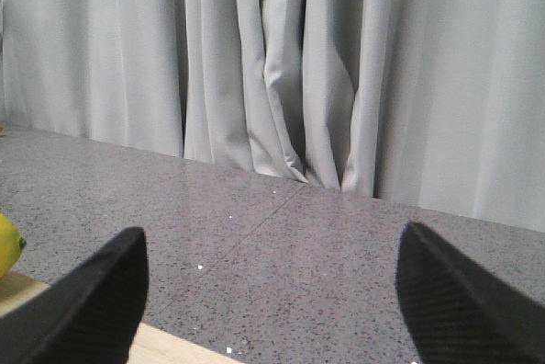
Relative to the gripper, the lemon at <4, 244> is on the left.
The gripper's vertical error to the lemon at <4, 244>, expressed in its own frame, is 4 in down.
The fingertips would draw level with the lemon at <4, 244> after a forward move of 6 in.
